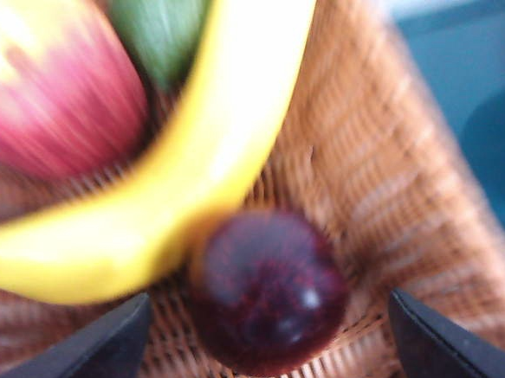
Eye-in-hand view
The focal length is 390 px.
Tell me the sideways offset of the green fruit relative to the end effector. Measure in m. left 0.048 m
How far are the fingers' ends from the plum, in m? 0.005 m
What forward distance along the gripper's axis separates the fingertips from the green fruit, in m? 0.075 m
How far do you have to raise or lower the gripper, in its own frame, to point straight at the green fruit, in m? up 0.083 m
